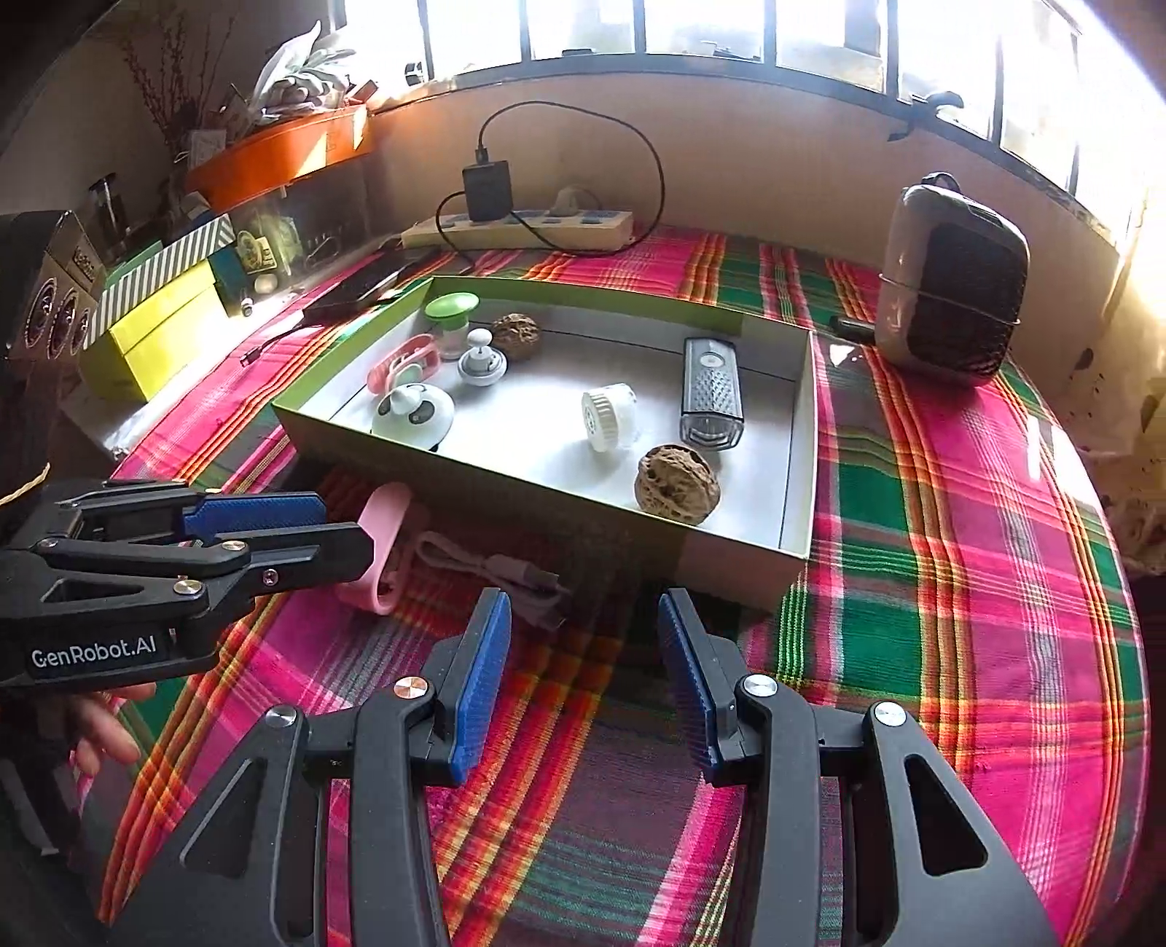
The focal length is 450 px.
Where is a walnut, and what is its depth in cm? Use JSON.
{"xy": [678, 488], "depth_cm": 15.2}
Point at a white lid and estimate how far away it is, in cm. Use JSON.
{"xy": [609, 409], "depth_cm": 17.6}
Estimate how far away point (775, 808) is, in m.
0.047
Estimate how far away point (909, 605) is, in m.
0.135
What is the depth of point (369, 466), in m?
0.180
